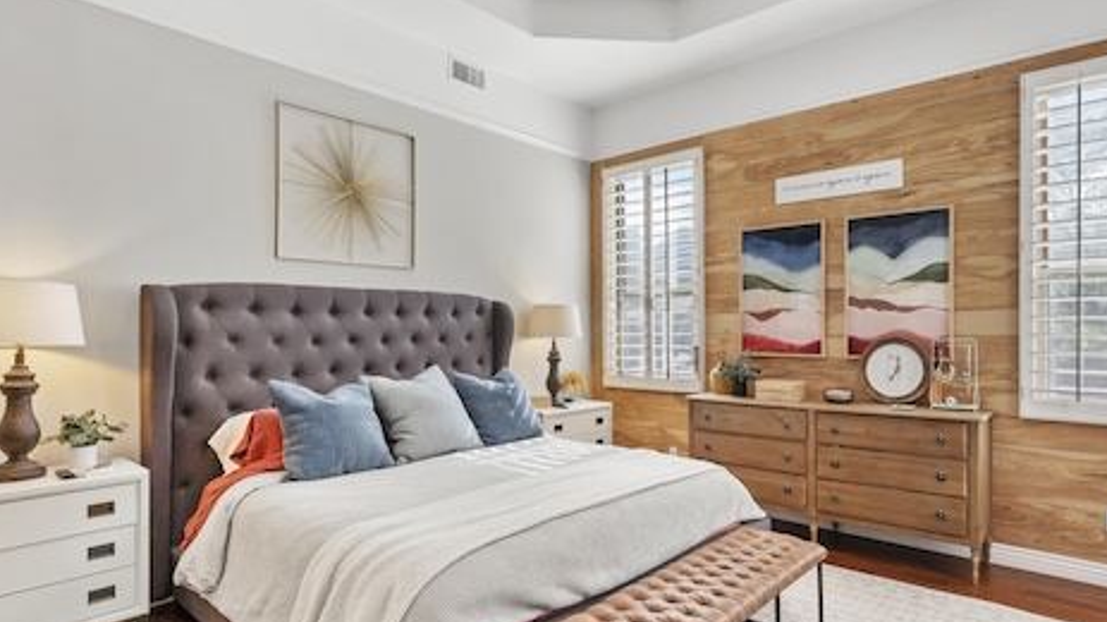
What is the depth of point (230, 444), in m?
2.95
